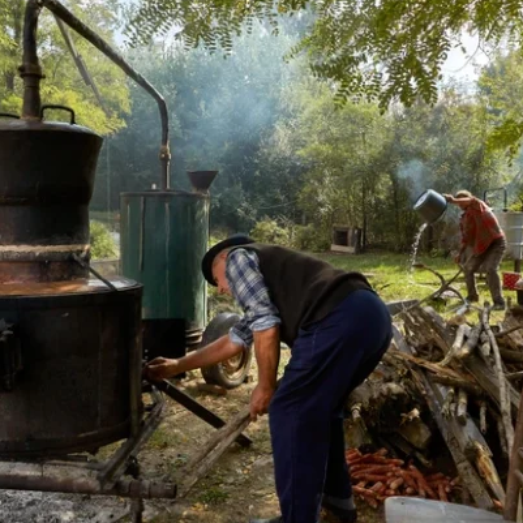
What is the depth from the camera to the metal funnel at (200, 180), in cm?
592.2
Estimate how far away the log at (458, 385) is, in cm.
391.6
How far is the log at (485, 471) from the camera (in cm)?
333.6
